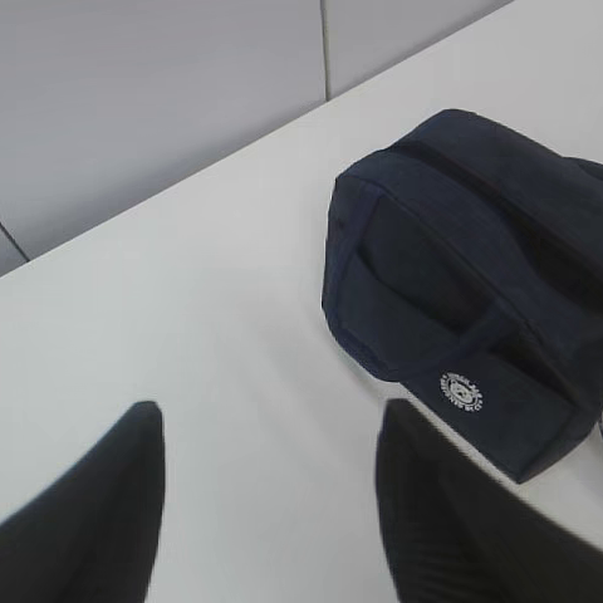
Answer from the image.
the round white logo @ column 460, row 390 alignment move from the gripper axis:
right: 5 in, down: 6 in
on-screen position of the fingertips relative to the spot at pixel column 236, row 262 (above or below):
below
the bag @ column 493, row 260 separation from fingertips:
11 in
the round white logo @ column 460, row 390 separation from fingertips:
14 in
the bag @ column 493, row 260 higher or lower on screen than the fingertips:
higher
